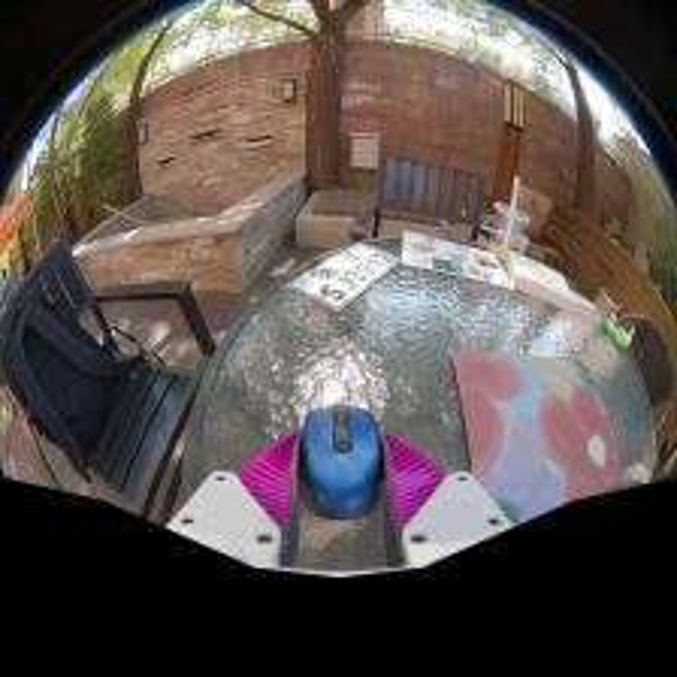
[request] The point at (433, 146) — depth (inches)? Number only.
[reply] 92.4
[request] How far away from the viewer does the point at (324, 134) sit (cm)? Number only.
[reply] 218.3
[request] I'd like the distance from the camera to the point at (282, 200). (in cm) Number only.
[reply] 195.4
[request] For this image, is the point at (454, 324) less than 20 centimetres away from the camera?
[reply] nope
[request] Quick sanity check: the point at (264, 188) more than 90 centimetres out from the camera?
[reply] yep
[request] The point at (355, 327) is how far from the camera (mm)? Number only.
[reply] 299
